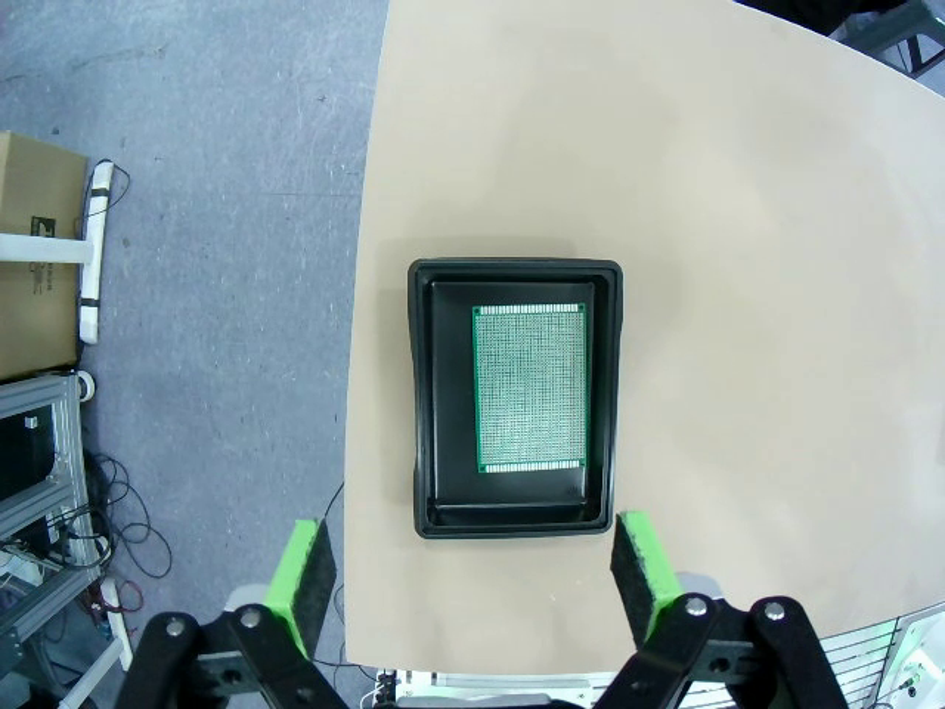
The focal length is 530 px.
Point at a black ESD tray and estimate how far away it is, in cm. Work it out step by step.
Position in the image: (461, 501)
Edge pixels: (514, 259), (514, 536)
Apparent size = 536 - 259 = 277 px
True size ≈ 18.8 cm
Depth = focal length · true size / apparent size = 530 · 18.8 / 277 = 36.0 cm
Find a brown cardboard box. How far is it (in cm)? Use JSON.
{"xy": [40, 176], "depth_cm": 94.0}
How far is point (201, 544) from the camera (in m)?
1.29
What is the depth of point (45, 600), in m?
0.95
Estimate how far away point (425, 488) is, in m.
0.35
